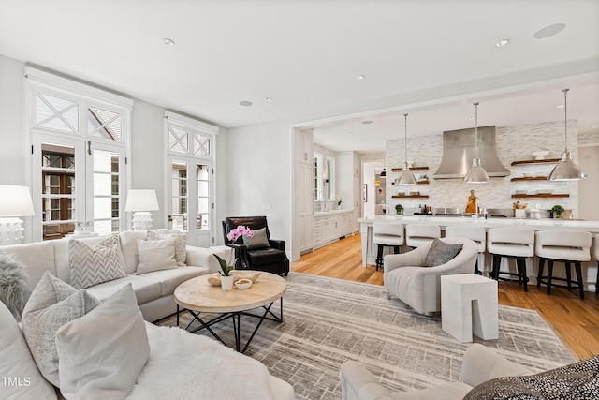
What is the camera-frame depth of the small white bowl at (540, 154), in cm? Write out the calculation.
Edges: (531, 154), (549, 153)
Actual size across the view ≈ 39.6 cm
Apparent size = √((549 - 531)² + (154 - 153)²) = 18 px
Focal length ≈ 260 px
Distance from the camera = focal length · actual size / apparent size = 260 · 39.6 / 18 = 572.0 cm
